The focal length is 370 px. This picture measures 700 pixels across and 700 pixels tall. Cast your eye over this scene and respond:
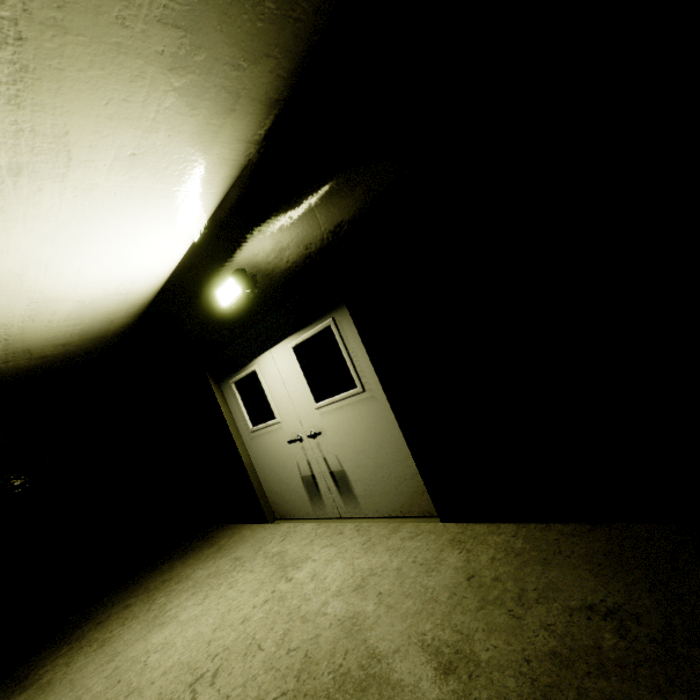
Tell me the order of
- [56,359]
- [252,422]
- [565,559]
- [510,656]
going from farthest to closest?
1. [56,359]
2. [252,422]
3. [565,559]
4. [510,656]

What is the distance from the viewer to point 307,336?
154 inches

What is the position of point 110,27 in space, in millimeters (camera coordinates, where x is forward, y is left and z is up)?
(1786, 1140, 1535)

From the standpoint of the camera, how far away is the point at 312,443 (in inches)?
171

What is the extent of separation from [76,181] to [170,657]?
3.69m

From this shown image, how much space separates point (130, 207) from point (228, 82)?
138 centimetres

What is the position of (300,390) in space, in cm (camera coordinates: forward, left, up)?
(424, 57, -47)

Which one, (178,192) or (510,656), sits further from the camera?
(178,192)

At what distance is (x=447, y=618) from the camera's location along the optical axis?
212 centimetres

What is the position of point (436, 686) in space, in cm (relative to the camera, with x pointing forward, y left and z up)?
(174, -41, -160)

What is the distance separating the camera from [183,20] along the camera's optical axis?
1887mm

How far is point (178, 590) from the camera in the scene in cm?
429

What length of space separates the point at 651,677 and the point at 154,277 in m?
5.09

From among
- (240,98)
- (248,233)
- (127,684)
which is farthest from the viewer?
(248,233)

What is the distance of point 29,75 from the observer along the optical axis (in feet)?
6.05

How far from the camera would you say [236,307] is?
4467 millimetres

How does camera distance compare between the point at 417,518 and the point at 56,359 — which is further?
the point at 56,359

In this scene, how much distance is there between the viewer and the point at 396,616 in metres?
2.33

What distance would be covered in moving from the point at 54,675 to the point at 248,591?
2.02 meters

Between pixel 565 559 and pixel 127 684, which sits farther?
pixel 127 684

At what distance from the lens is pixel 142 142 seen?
251cm

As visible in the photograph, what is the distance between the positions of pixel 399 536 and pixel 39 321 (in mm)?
4602

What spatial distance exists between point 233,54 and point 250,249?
6.54 feet
